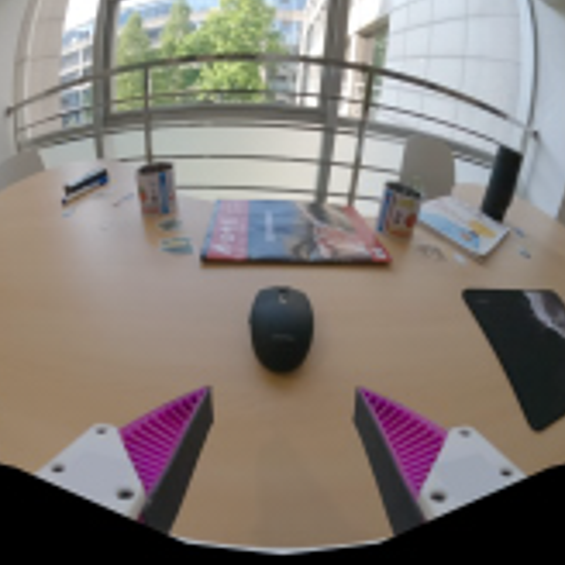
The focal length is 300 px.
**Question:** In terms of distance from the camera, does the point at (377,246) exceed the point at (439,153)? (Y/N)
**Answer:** N

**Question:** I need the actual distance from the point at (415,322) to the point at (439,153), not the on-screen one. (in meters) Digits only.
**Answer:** 1.338

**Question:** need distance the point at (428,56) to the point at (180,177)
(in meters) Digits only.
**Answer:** 2.109

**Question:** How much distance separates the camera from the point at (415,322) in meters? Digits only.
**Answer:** 0.341

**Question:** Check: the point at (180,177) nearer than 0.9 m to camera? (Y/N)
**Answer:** N

